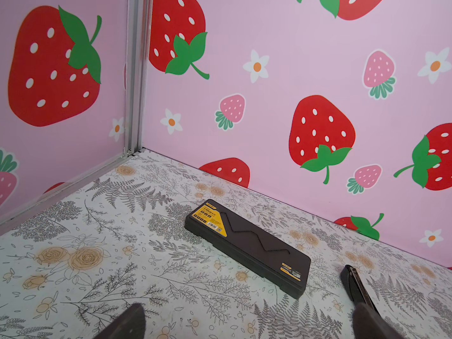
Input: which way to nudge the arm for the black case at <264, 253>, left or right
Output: Right.
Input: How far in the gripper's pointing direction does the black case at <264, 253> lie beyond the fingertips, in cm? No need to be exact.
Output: Roughly 24 centimetres.
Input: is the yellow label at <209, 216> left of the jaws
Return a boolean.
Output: True
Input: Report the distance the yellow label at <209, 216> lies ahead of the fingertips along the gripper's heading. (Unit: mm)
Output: Roughly 297 millimetres.
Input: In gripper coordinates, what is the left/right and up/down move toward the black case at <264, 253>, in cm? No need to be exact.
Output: Right: 3 centimetres, down: 18 centimetres.
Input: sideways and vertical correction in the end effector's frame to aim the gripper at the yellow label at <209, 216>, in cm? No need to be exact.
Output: Left: 8 centimetres, down: 14 centimetres.
